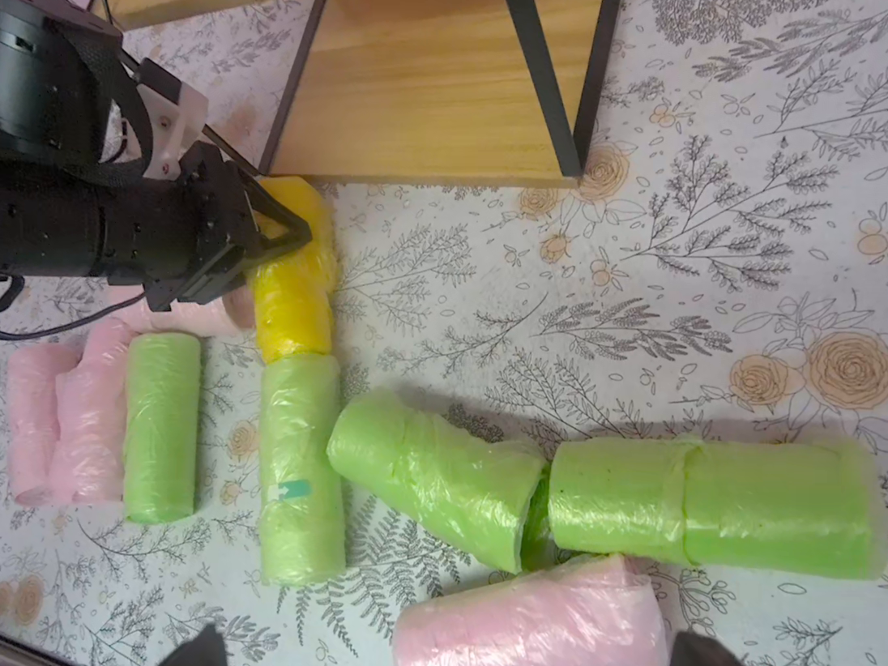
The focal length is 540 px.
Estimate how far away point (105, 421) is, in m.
0.446
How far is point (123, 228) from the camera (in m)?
0.289
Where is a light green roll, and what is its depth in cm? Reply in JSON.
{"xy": [460, 481], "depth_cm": 29.3}
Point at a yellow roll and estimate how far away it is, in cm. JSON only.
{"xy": [292, 282], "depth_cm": 39.2}
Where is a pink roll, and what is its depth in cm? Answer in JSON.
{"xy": [557, 633], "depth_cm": 26.0}
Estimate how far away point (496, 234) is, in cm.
38.6
